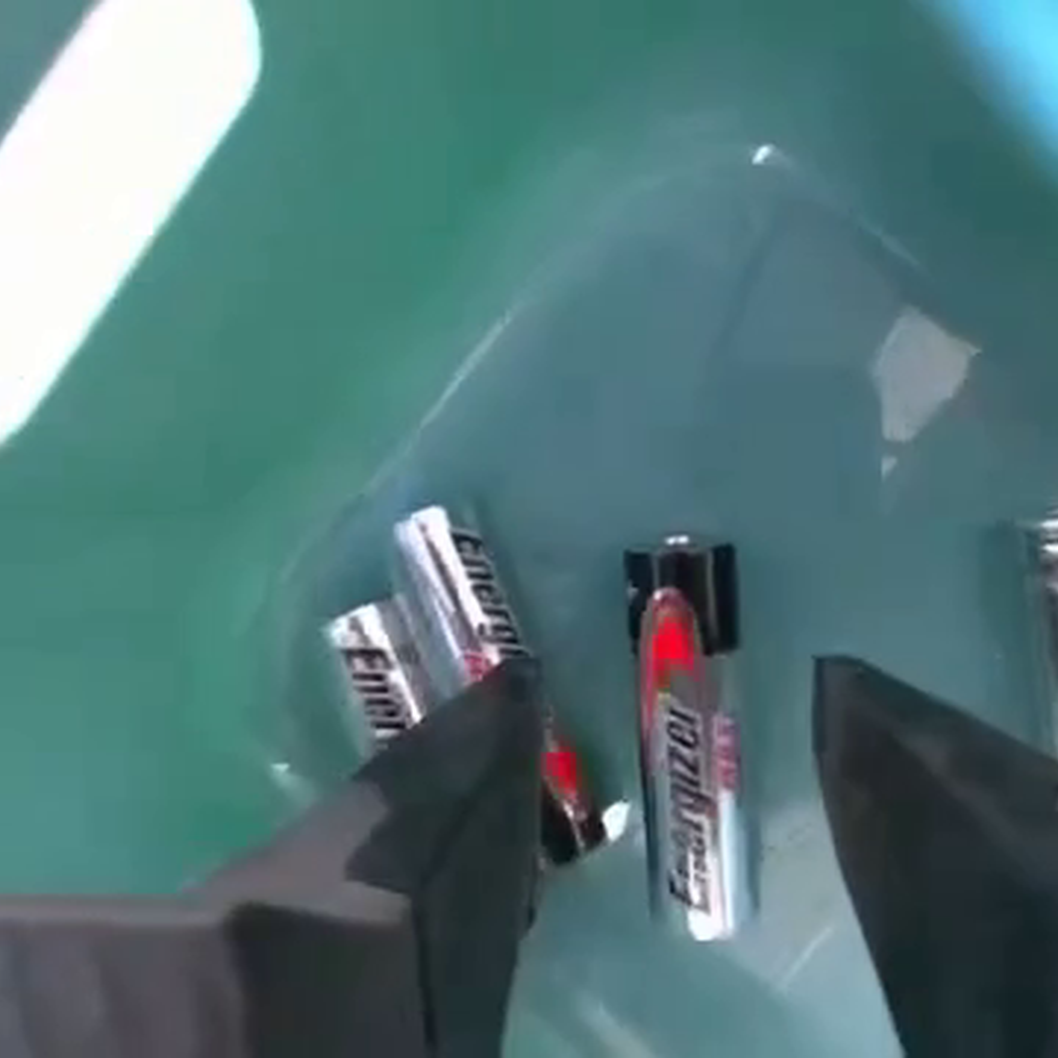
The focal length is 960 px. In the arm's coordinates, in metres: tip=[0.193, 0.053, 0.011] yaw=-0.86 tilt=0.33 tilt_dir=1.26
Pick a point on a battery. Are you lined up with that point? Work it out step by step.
Battery: pixel (686, 733)
Spot straight below the gripper: (701, 684)
Offset right in the image ~ -0.002 m
Offset up in the image ~ -0.006 m
Image right, in the arm's axes = (cos(yaw), sin(yaw)) = (cos(-0.86), sin(-0.86)) = (0.652, -0.758)
Image up, in the arm's axes = (-sin(yaw), cos(yaw)) = (0.758, 0.652)
Move = offset right * image right + offset up * image up = -0.002 * (0.652, -0.758) + (-0.006) * (0.758, 0.652) = (-0.006, -0.002) m
Target = tip + move = (0.193, 0.053) + (-0.006, -0.002) = (0.187, 0.051) m
Distance to move = sqrt((-0.006)**2 + (-0.002)**2) = 0.006 m
Lined up (within 0.02 m)? 0.006 < 0.02, so yes
